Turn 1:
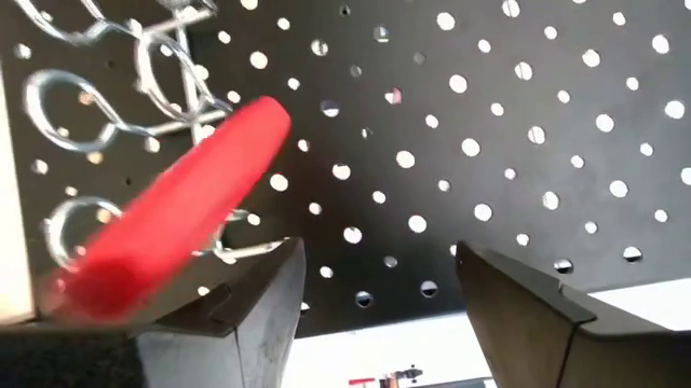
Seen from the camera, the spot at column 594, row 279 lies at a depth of 0.137 m.
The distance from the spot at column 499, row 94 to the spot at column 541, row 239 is 0.061 m.
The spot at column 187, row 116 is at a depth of 0.149 m.
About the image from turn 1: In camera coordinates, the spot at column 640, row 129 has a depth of 0.134 m.
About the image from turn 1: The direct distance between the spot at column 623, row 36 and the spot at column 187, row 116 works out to 0.178 m.
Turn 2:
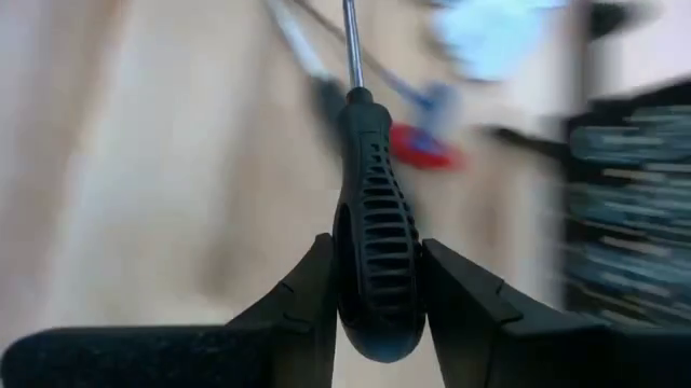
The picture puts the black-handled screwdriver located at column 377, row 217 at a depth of 0.100 m.
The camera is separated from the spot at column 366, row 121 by 0.122 m.
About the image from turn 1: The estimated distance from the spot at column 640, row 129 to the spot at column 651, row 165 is 0.014 m.
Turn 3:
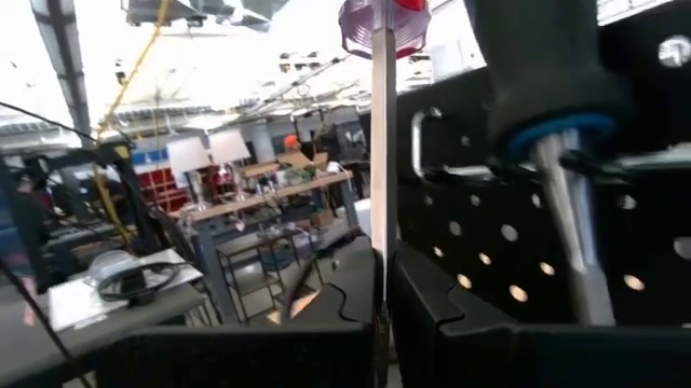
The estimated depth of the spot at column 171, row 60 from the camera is 4.356 m.
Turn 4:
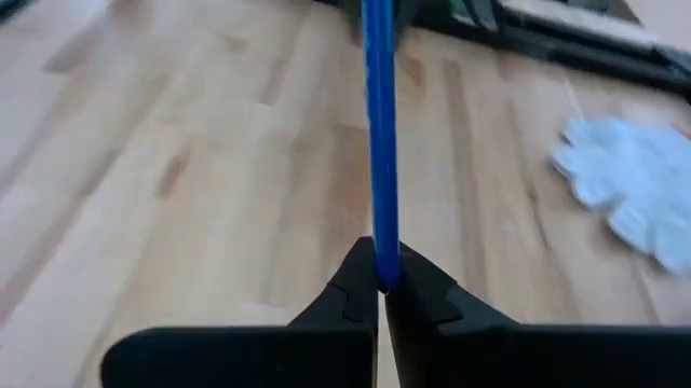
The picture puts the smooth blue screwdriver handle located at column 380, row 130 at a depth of 0.073 m.
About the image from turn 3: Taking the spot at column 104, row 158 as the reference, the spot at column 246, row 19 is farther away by 2.709 m.
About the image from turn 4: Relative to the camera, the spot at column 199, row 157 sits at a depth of 0.250 m.
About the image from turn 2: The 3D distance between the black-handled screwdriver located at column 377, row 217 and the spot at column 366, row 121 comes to 0.039 m.
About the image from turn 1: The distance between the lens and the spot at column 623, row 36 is 0.133 m.
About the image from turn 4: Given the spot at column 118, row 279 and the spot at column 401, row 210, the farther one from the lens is the spot at column 401, row 210.
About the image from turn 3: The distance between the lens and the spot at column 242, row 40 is 4.505 m.
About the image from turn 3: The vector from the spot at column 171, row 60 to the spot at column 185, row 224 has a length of 2.944 m.
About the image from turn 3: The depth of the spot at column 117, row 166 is 1.010 m.
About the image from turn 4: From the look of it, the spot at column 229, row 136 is 0.266 m from the camera.
